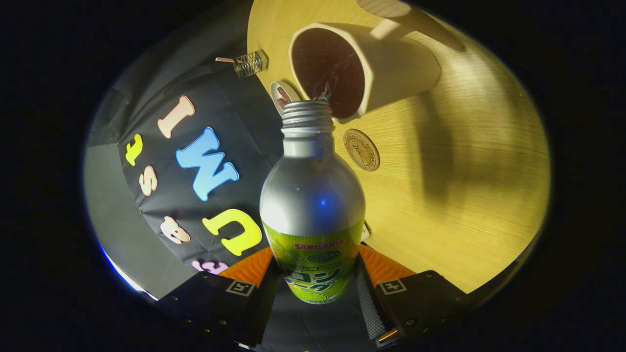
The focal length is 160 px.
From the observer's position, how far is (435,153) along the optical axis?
0.563 ft

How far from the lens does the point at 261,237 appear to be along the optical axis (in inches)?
32.21

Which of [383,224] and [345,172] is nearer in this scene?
[345,172]

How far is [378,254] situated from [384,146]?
0.210m

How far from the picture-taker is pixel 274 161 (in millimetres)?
737

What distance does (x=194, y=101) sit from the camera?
56.1 cm

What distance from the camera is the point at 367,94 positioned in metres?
0.080

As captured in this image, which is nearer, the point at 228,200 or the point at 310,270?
the point at 310,270

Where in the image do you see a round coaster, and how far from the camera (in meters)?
(361, 149), 0.318 meters

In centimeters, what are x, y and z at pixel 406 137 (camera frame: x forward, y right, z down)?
(20.2, 13.0, -7.6)

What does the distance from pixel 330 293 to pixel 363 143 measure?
11.24 inches

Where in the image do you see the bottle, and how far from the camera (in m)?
[313,206], 0.075 m

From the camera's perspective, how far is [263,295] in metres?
0.071

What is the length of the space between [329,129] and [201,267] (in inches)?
54.40

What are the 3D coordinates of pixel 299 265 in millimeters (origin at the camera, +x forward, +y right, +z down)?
(89, -12, 61)

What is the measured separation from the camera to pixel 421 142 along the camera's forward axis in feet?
0.595

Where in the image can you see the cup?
(364, 68)

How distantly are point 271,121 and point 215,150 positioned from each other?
0.324m

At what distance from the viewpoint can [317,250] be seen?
8.1 centimetres

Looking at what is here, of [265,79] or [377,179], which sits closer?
[377,179]

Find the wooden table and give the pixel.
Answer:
(469, 195)
